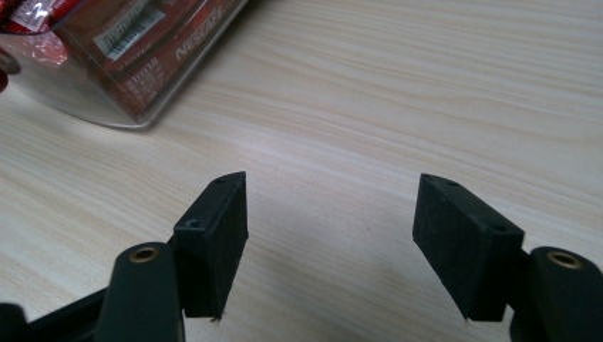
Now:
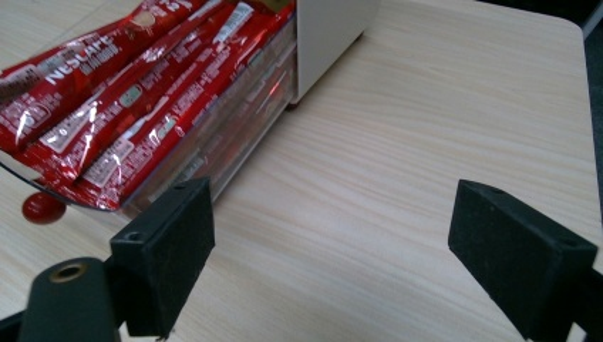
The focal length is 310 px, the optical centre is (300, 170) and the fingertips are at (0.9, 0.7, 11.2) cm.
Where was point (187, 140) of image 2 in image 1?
out of view
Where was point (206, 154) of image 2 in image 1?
[166, 6]
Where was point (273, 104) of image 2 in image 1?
out of view
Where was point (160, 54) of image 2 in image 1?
out of view
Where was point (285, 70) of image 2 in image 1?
out of view
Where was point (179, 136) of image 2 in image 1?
out of view
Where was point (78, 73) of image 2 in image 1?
out of view
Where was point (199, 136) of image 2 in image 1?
out of view
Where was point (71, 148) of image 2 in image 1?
out of view
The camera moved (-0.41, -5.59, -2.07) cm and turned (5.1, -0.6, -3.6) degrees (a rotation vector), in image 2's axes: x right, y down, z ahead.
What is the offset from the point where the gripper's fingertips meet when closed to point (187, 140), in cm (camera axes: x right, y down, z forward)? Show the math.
Same point in image 1: out of view, so can't triangulate
Depth ≈ 14.3 cm
Right of the camera = (x - centre x) × depth / focal length = (187 - 300) × 14.3 / 310 = -5.2 cm
Down from the camera = (y - centre y) × depth / focal length = (140 - 170) × 14.3 / 310 = -1.4 cm
From the fingertips = (right, down, depth) - fingertips = (-5.2, -1.4, 14.3) - (0.9, 0.7, 11.2) = (-6.1, -2.1, 3.1) cm
If I closed now, would that point be between the fingertips? no
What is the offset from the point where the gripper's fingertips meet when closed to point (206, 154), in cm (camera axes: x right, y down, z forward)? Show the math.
Same point in image 1: (166, 6)
Lens distortion: small
With the camera's turn undone = (166, 6) rotated by (-5.1, 0.6, 3.6) degrees = (185, 33)
Disparity in y = 33 - 154 = -121 px
Pixels from centre = 33 - 170 = -137 px
Depth = (focal length × move down - pixels from centre × move ahead) / disparity = (310 × (-5.59) - (-137) × (-2.07)) / (-121) = (-1732.9 - 283.59) / (-121) = -2016.49 / (-121) = 16.7 cm
Right of the camera = (x - centre x) × depth / focal length = (206 - 300) × 16.7 / 310 = -5.1 cm
Down from the camera = (y - centre y) × depth / focal length = (154 - 170) × 16.7 / 310 = -0.9 cm
From the fingertips = (right, down, depth) - fingertips = (-5.1, -0.9, 16.7) - (0.9, 0.7, 11.2) = (-6.0, -1.6, 5.5) cm
If I closed now, would that point be between the fingertips? no
